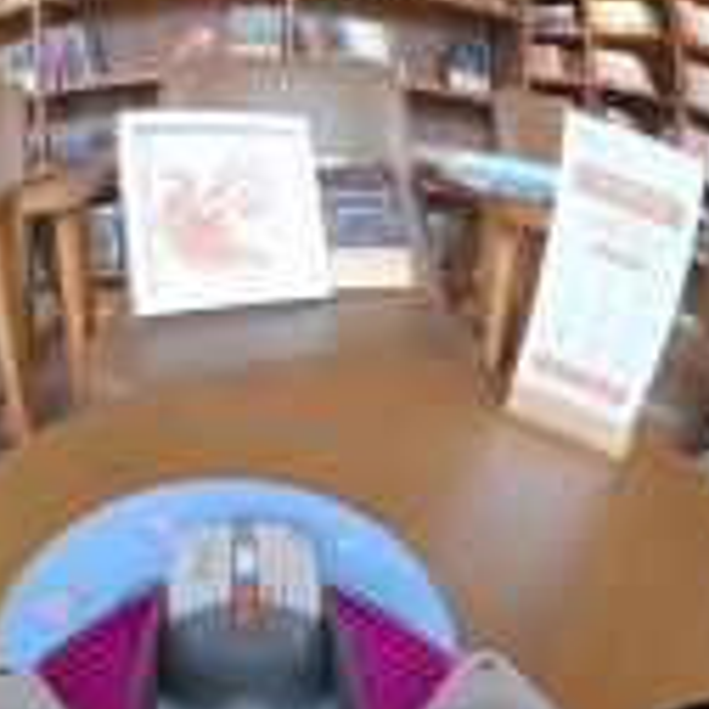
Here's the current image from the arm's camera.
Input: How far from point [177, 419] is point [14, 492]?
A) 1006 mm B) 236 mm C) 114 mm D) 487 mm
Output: C
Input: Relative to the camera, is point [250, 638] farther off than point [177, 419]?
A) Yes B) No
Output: B
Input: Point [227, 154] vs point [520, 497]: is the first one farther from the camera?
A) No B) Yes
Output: B
